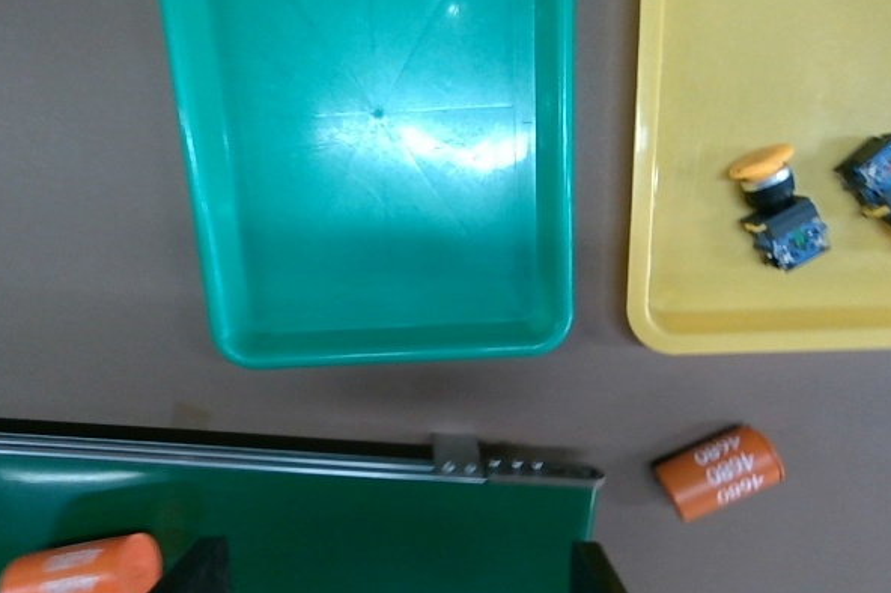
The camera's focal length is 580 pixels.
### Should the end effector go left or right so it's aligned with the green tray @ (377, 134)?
left

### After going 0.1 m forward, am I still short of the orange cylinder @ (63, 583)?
yes

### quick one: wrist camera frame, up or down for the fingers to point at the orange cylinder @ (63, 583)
down

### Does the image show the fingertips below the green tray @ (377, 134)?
yes

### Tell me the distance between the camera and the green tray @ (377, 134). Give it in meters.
0.393 m

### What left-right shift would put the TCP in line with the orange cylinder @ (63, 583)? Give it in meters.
left by 0.233 m

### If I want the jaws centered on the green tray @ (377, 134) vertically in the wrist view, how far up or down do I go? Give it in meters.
up by 0.174 m

